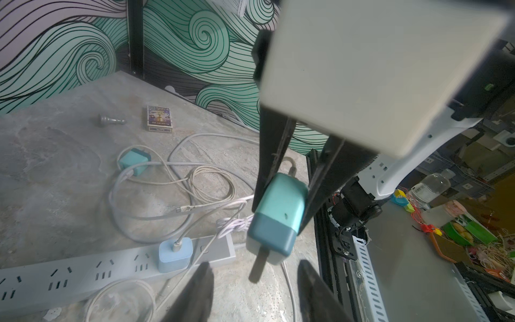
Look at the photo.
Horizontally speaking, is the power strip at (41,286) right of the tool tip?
Nope.
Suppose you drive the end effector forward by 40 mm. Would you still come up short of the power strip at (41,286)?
Yep.
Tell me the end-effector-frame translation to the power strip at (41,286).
253 mm left, 130 mm down and 68 mm forward.
